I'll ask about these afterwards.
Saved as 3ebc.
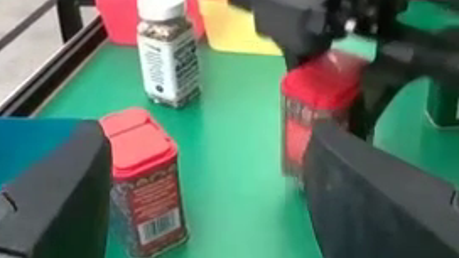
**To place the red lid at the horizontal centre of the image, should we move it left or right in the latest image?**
left

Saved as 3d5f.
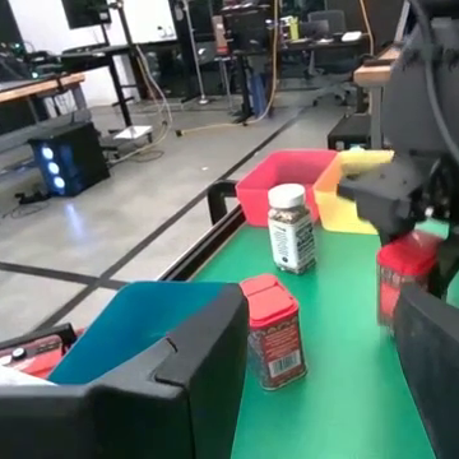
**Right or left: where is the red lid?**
right

